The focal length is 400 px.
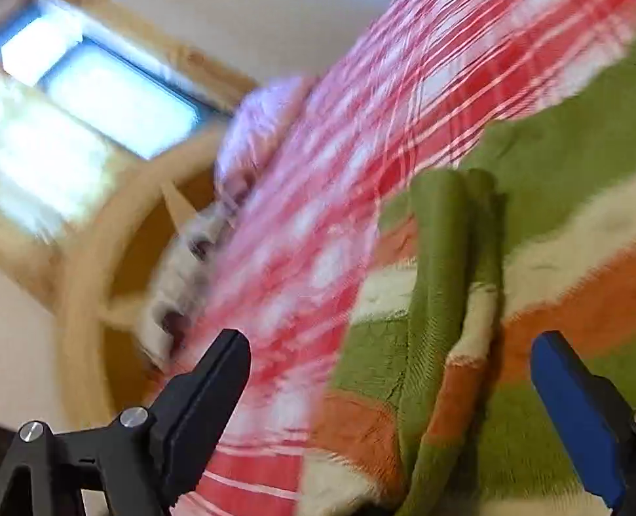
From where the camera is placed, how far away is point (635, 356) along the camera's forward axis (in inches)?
4.34

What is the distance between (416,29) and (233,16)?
185.2cm

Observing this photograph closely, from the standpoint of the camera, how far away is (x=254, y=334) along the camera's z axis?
0.59 m

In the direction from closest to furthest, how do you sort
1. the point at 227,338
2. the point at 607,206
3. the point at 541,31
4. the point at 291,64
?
1. the point at 227,338
2. the point at 607,206
3. the point at 541,31
4. the point at 291,64

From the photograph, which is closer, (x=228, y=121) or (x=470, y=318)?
(x=470, y=318)

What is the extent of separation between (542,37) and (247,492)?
0.52m

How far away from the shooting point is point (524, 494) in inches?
5.09

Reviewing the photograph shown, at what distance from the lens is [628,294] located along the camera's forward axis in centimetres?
12.3

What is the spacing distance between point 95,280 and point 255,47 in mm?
1634

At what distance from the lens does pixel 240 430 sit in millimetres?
469

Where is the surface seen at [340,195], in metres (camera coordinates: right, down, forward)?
(0.030, -0.082, 0.531)

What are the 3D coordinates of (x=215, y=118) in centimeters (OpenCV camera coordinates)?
(-53.0, -67.6, 189.1)

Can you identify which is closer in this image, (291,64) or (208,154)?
(208,154)

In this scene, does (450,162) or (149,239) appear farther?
(149,239)

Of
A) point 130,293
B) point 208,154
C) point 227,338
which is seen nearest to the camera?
point 227,338

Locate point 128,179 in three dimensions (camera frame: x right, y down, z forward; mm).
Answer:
(-792, -300, 1520)

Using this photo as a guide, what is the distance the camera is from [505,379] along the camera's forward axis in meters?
0.16

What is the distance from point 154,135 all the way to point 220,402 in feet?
6.39

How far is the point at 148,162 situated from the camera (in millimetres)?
1588

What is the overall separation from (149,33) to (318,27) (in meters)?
0.94

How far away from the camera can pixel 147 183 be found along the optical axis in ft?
5.11

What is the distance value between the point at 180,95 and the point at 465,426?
2.09 m

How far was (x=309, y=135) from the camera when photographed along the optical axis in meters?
0.98
